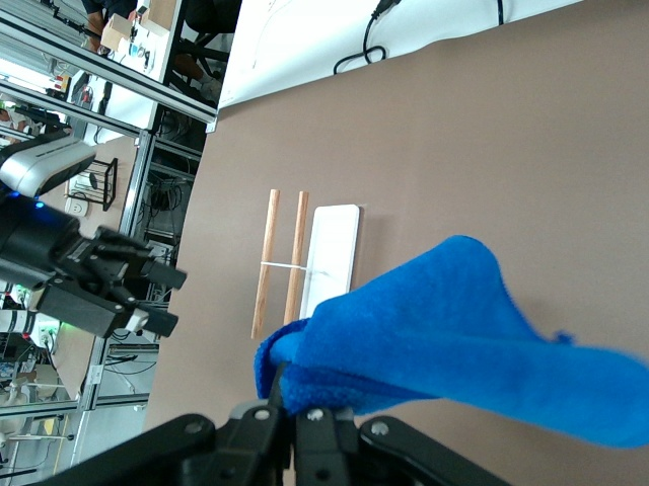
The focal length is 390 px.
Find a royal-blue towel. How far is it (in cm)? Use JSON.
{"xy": [436, 328], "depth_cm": 14.2}
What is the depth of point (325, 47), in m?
0.84
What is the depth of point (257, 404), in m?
0.12
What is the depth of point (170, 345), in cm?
111.0
